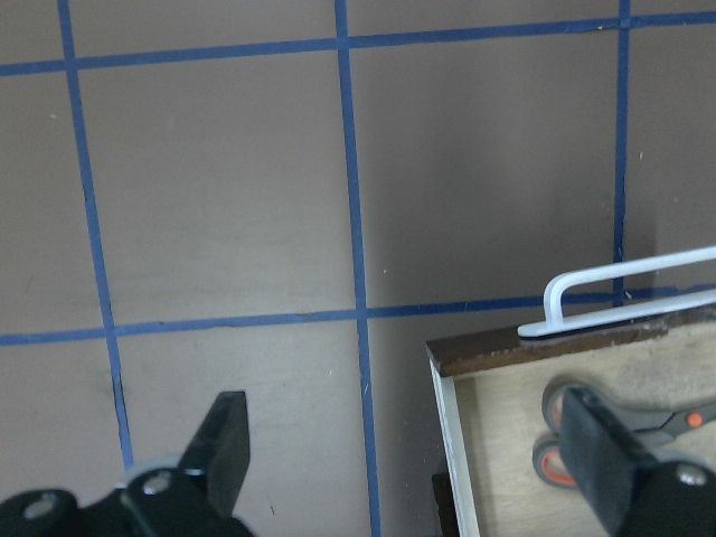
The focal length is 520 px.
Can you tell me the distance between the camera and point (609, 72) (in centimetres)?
45.6

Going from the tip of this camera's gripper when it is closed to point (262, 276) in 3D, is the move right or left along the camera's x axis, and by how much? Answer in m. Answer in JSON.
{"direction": "left", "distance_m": 0.109}

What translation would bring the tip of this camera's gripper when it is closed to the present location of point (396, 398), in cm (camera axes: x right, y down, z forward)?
(1.7, 8.9, 34.6)

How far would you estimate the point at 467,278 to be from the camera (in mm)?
486

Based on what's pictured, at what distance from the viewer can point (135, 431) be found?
1.680 feet

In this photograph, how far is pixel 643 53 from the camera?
0.454 m

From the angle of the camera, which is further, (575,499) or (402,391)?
(402,391)

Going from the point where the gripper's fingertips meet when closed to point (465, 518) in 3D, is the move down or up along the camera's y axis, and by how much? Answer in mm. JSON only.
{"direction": "down", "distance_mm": 125}

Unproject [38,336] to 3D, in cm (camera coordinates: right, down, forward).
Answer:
(-31.3, 6.6, 49.7)

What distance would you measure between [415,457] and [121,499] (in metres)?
0.454

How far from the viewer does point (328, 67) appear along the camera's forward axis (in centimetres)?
45.7

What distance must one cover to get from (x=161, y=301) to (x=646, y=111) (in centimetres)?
47.2

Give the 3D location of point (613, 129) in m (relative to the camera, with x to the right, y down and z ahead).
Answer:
(0.219, -0.123, 0.464)

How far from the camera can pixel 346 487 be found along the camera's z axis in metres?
0.520

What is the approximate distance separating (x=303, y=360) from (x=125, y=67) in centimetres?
30.7

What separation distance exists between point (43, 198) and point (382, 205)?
30.9 centimetres

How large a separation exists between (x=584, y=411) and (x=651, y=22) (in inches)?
17.70

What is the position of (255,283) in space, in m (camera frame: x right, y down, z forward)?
(-0.104, 0.015, 0.488)

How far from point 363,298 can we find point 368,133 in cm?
15.0

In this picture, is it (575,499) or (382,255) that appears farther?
(382,255)

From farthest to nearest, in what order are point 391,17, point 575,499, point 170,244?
point 170,244 > point 391,17 > point 575,499

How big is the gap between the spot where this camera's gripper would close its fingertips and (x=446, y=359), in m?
0.170

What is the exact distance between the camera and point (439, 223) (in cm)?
47.8

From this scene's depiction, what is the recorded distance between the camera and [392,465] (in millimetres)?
517

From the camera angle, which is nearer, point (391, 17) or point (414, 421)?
point (391, 17)

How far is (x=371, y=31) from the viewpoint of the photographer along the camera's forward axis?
0.452m

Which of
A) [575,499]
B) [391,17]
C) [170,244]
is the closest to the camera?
[575,499]
